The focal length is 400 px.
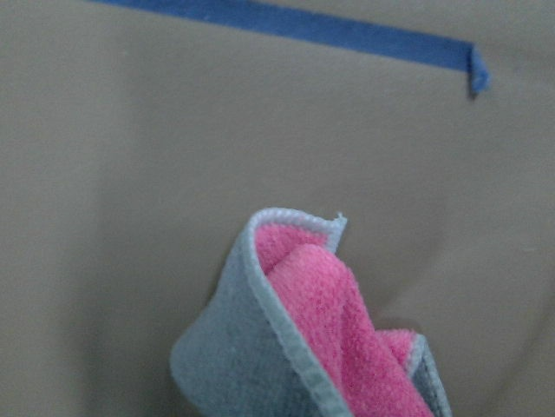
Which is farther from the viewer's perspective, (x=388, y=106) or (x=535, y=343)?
(x=535, y=343)

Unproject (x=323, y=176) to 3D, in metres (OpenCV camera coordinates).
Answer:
(0.017, -0.011, 0.151)

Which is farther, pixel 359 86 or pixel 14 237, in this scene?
pixel 14 237

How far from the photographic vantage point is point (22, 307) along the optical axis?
0.562 feet

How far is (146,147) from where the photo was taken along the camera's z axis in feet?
0.495

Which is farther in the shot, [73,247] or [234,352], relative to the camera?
[73,247]

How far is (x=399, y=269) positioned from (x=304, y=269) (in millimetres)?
47

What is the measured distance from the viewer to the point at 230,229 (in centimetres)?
15.8

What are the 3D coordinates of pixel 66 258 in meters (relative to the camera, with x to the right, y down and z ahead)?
(-0.087, 0.021, 0.164)

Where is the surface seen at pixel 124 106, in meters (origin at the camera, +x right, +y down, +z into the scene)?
(-0.057, -0.037, 0.148)

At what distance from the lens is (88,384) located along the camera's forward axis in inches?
7.07

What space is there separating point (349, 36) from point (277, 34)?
25 mm

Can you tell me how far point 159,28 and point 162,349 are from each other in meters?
0.128

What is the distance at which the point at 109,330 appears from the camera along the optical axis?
17.2cm

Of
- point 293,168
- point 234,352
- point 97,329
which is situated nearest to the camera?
point 234,352

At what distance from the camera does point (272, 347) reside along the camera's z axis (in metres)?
0.116

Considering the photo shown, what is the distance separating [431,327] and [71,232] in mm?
151

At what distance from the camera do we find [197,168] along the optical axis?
0.500 ft

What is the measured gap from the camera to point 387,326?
16.5 cm

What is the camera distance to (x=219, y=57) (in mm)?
142

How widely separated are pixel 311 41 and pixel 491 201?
8.9 cm

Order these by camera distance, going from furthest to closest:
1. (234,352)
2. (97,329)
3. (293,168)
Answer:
(97,329), (293,168), (234,352)

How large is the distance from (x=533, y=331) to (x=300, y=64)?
141mm
